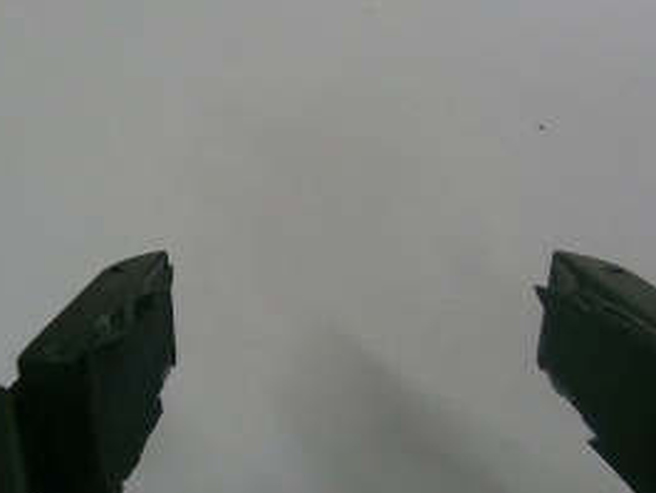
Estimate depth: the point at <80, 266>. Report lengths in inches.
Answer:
Close to 5.9 in.
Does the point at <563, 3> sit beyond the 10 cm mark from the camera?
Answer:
Yes
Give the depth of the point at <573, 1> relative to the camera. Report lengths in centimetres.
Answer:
Looks like 23.3 cm.
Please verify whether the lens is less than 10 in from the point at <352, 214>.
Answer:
Yes
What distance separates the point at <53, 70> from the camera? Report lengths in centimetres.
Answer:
19.2 cm.
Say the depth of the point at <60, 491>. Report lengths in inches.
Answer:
Looks like 2.6 in.
